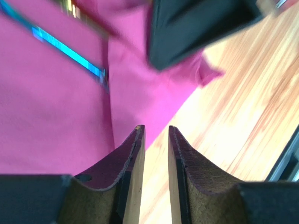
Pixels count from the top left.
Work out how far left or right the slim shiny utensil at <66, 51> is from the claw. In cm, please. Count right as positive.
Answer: -5.8
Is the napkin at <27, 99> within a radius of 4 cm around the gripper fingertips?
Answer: no
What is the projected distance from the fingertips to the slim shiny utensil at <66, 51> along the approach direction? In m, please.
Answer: 0.043
